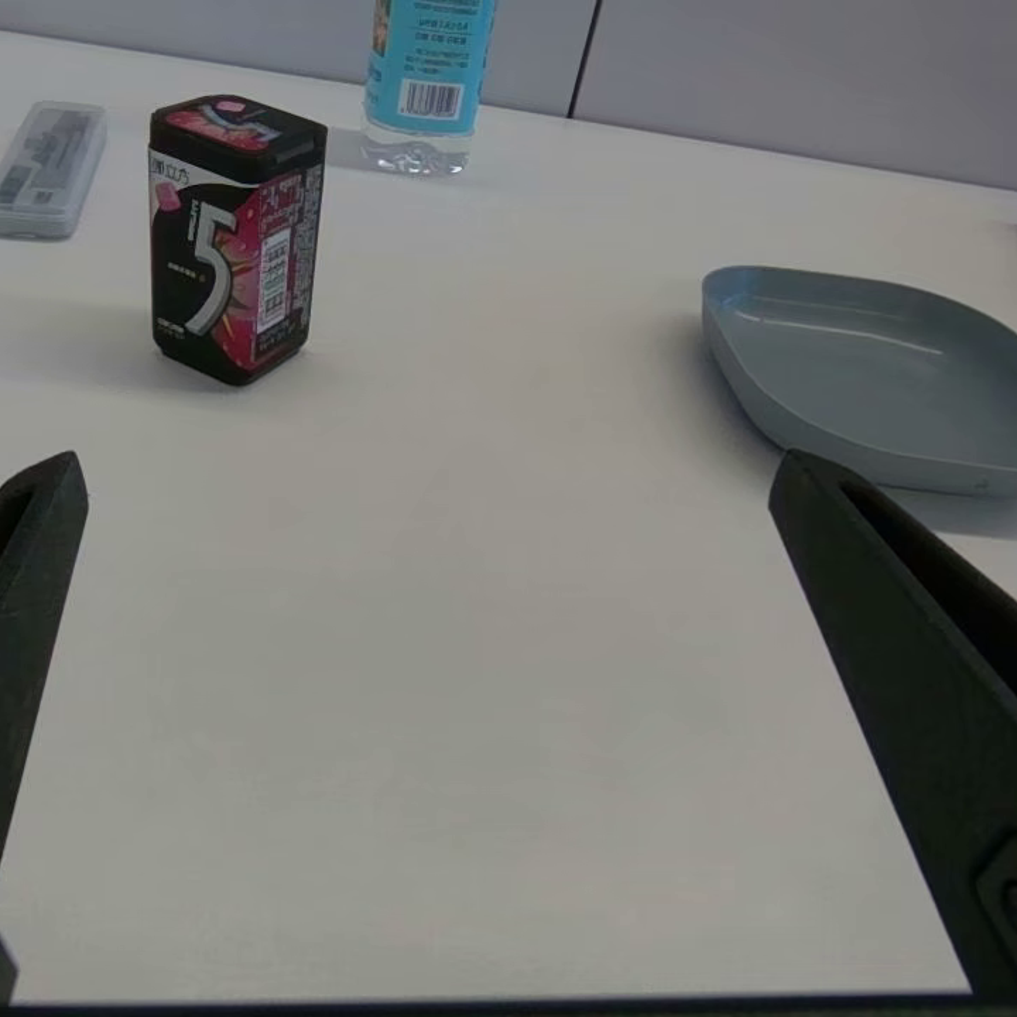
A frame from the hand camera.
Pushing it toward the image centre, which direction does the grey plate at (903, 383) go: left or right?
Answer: left
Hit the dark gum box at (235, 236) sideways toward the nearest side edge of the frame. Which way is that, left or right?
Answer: left
